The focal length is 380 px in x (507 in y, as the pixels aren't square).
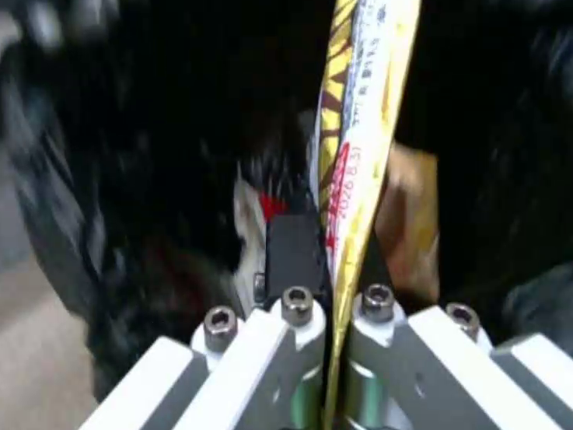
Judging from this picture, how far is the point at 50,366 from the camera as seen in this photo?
545 millimetres

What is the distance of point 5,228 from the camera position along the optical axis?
582 mm

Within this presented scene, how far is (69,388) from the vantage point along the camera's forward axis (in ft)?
1.703

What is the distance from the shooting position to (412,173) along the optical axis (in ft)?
0.709

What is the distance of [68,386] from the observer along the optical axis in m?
0.521
